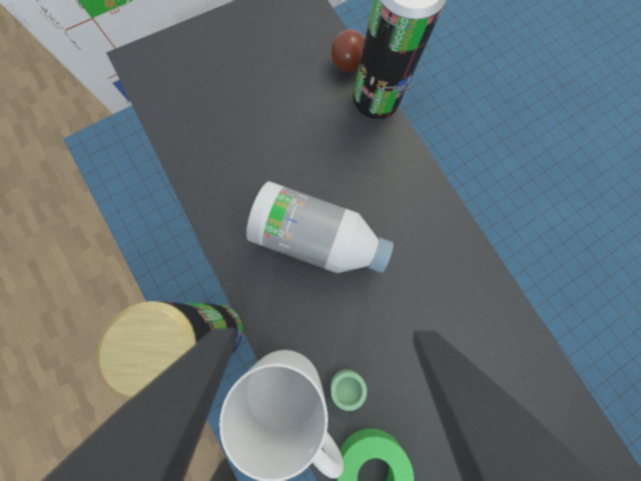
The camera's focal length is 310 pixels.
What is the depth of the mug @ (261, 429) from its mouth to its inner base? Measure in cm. 7.9 cm
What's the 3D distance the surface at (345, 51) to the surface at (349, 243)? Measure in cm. 21.2 cm
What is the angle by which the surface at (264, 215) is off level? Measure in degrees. 17 deg
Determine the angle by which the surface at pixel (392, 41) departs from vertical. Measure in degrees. 0 deg
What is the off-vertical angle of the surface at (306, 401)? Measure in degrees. 90 deg
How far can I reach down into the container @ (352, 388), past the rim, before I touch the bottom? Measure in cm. 1.1 cm
